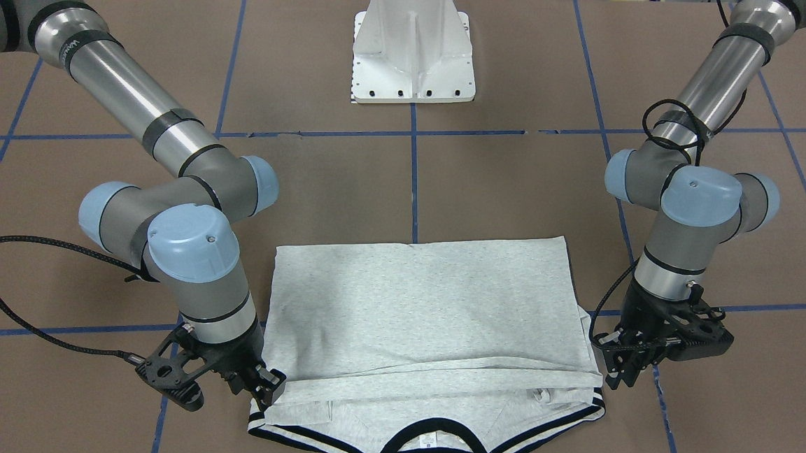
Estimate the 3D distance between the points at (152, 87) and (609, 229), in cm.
77.3
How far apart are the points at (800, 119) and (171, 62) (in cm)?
138.7
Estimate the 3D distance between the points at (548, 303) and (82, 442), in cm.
76.4
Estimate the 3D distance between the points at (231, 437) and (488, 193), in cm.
61.4
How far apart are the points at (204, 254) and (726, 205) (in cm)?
54.1
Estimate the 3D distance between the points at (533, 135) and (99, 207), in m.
0.767
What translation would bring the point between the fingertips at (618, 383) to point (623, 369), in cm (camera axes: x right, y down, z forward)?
-0.5, -2.9, -3.5
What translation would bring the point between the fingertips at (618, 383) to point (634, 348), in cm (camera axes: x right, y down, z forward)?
-0.3, -6.5, -6.9
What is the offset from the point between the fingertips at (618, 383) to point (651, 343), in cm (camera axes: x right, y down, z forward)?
2.2, -7.1, -6.1
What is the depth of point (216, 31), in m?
1.093
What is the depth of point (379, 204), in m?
0.923
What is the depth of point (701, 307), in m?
0.585
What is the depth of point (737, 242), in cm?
92.7
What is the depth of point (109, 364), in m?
0.781
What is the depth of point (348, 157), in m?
0.967
